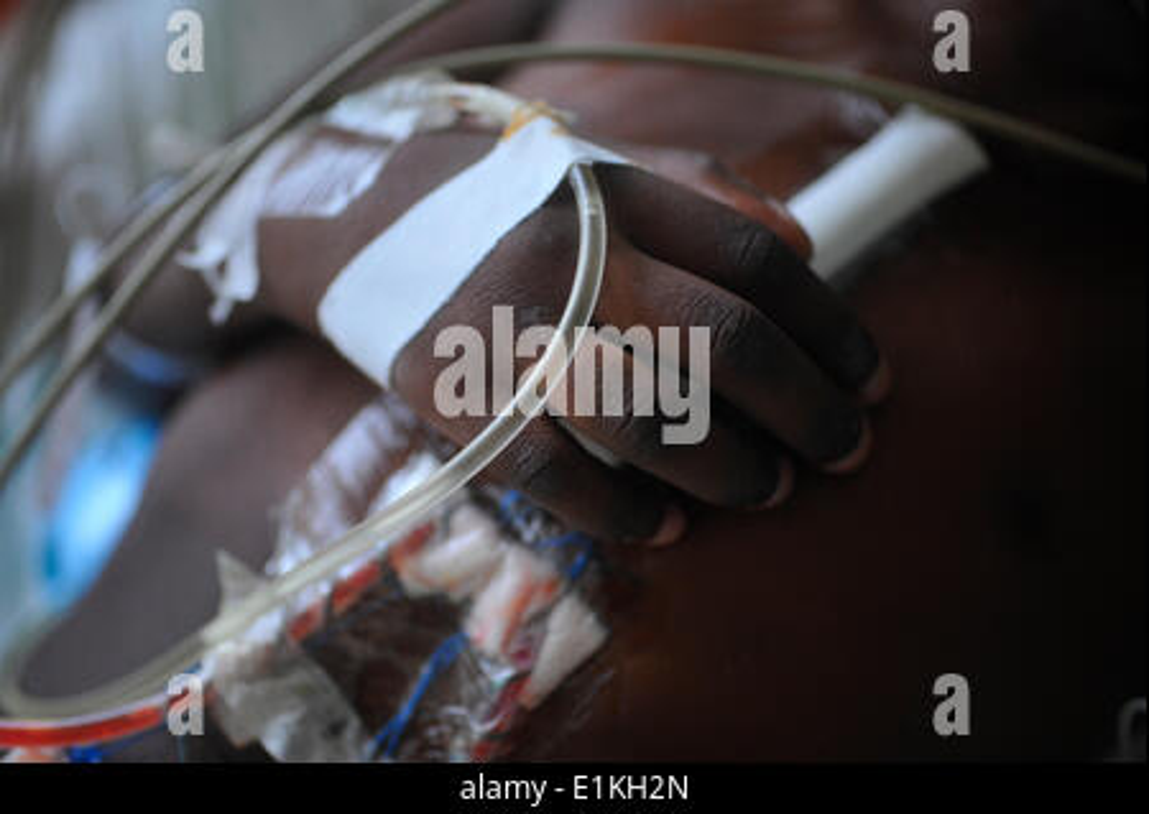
[request] In this picture, how far from the camera is the medical tape at pixel (445,243), in centimetres?
[reply] 39.0 cm
[request] Identify the one closer to the camera: the spot at (583,470) or the spot at (440,95).
[reply] the spot at (583,470)
[request] Looking at this photo, what's the depth of the spot at (767,506), in centimetres?
[reply] 40.2 cm
[request] What distance separates the spot at (917,39) from the camera, in centimetres?
[reply] 43.4 cm
[request] Say how far the spot at (440,95) is from the medical tape at pixel (445,243). Measure in centimetres.
[reply] 6.1 cm
